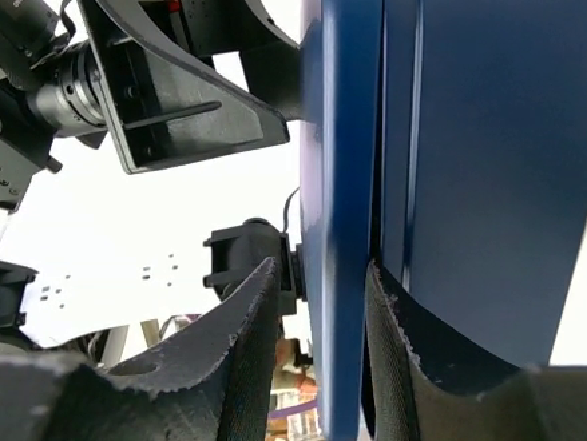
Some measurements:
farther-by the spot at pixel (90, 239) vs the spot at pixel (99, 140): 49.8 centimetres
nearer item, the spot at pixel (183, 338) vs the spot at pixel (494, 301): the spot at pixel (183, 338)
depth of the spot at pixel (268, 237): 53.4 centimetres
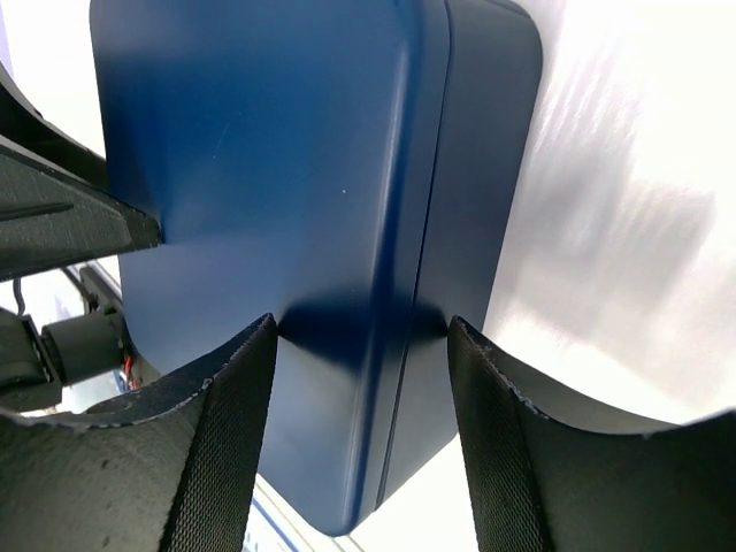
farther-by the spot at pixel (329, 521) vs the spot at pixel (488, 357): 4.4 centimetres
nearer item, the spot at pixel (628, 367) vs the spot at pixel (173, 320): the spot at pixel (628, 367)
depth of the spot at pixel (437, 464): 20.6 centimetres
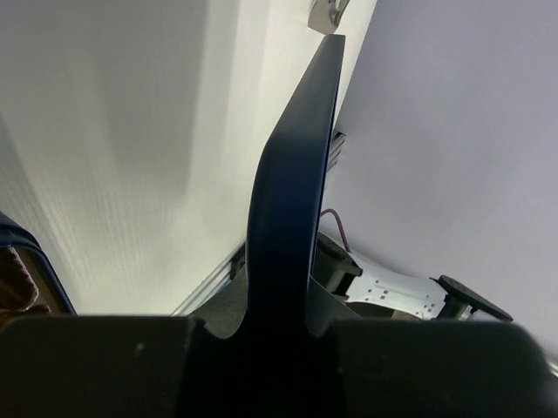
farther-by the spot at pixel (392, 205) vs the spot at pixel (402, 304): 25.5 centimetres
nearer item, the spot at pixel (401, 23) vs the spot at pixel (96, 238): the spot at pixel (96, 238)
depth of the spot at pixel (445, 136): 63.9 centimetres
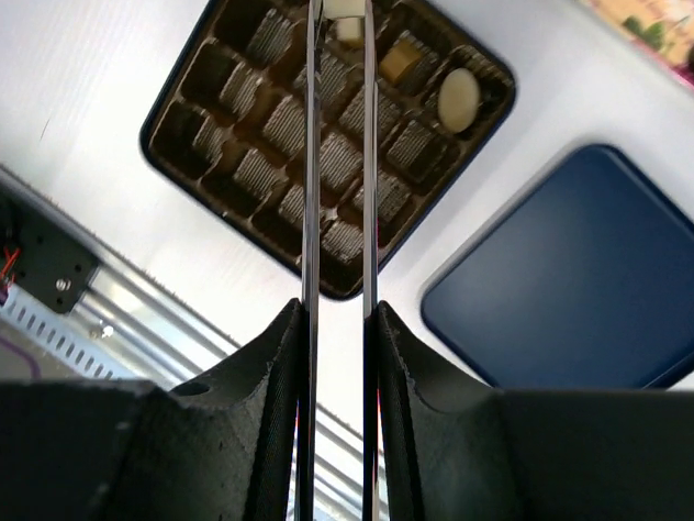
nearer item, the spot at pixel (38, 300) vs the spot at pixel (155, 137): the spot at pixel (155, 137)
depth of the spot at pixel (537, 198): 30.8 centimetres
